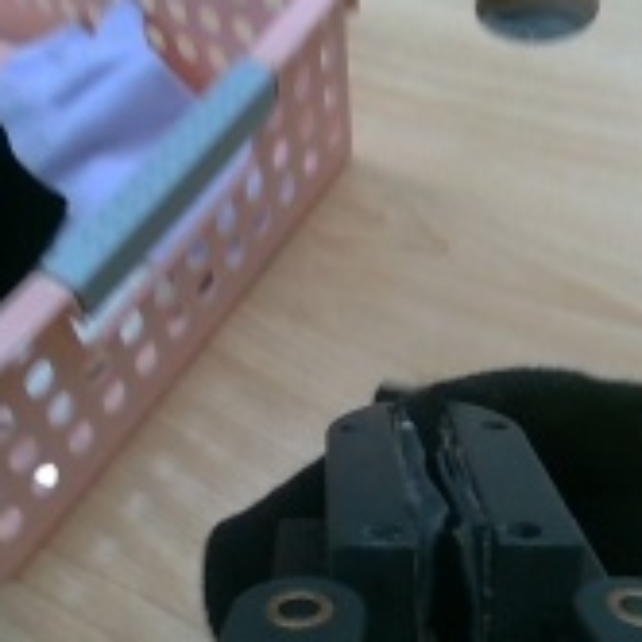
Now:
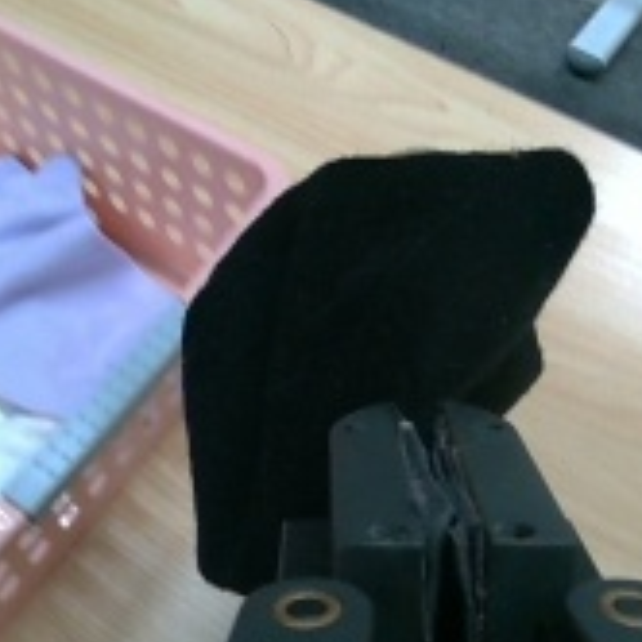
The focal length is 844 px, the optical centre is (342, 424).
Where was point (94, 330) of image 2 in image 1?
hidden
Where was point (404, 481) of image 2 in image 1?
on the gripper
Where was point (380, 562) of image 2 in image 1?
on the gripper
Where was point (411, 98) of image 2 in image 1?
out of view
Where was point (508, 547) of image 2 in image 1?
on the gripper
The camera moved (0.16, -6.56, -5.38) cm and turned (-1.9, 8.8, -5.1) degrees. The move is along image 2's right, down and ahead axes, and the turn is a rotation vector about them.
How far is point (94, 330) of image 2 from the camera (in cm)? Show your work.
In image 1: hidden, so can't triangulate
Estimated depth ≈ 33.7 cm
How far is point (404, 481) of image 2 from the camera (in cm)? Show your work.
In image 1: it moves with the camera, so can't triangulate
Estimated depth ≈ 9.2 cm
